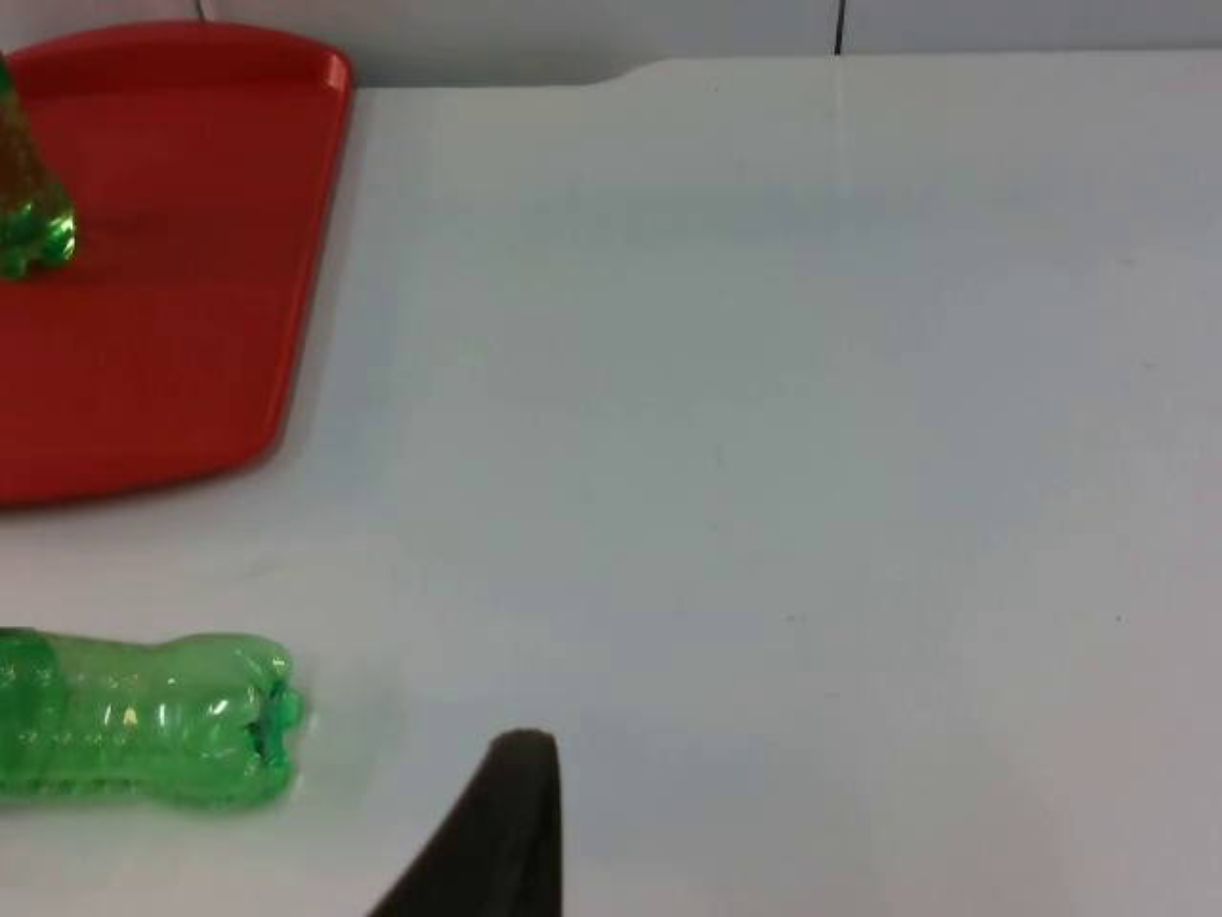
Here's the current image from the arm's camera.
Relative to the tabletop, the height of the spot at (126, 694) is 42 millimetres.
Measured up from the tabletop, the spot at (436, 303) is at 0 millimetres.
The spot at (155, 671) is 44 millimetres above the tabletop.
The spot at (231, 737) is 39 millimetres above the tabletop.
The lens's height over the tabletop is 387 millimetres.
